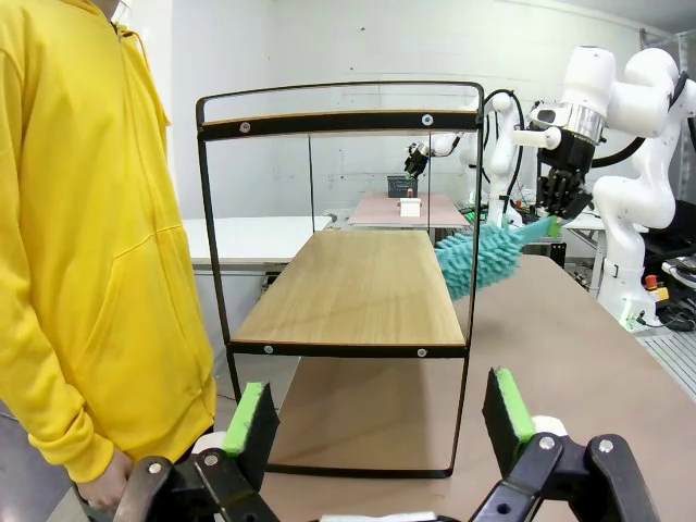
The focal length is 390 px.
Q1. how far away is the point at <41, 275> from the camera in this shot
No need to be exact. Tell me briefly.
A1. The depth is 0.33 m.

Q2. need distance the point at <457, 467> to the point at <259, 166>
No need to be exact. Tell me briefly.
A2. About 2.94 m, straight-line.

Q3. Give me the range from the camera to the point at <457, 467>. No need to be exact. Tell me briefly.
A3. 0.37 m or so.

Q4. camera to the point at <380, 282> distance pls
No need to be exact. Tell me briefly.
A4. Roughly 0.44 m from the viewpoint.

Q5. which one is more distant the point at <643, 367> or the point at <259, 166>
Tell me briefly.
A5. Looks like the point at <259, 166>.

